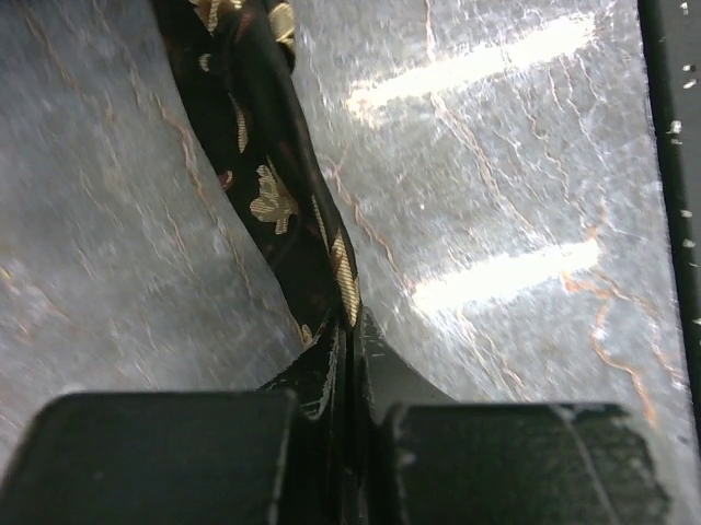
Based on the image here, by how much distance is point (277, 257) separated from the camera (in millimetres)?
162

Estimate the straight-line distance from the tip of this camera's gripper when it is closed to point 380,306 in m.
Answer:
0.022

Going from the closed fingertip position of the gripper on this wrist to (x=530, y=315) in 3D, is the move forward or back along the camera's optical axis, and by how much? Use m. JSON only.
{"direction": "forward", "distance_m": 0.019}

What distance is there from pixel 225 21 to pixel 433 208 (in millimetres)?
97

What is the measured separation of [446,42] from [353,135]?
46mm

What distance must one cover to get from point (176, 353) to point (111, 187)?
69mm

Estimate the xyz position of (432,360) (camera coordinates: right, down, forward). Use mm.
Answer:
(30, 39, 172)

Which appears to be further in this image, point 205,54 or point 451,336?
point 451,336

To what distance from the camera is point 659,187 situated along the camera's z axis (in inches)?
6.22

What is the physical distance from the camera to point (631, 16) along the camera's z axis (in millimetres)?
147

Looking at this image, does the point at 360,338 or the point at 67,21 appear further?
the point at 67,21

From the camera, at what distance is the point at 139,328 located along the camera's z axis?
17.0cm

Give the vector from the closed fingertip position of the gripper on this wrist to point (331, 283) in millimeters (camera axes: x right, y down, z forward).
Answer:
(-8, -11, 6)

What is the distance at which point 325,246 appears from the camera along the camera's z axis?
0.486ft

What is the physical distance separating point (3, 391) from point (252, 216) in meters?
0.130

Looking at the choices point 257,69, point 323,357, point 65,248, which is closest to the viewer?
point 323,357

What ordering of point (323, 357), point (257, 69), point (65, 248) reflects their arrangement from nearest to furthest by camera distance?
point (323, 357) < point (257, 69) < point (65, 248)

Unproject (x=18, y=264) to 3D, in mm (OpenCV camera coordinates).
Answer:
(-132, 0, 166)

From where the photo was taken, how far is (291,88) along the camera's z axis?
146 millimetres

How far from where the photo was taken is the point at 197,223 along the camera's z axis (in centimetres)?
16.2

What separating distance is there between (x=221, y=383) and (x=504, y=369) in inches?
4.50

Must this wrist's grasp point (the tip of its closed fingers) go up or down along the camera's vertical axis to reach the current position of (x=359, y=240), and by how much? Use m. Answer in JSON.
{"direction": "up", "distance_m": 0.028}

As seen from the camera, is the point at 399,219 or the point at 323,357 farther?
the point at 399,219

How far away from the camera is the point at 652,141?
155 mm

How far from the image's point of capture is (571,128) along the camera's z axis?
0.507 feet

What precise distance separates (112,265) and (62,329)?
3.5cm

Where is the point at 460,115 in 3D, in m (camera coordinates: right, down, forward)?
(0.037, -0.054, 0.154)
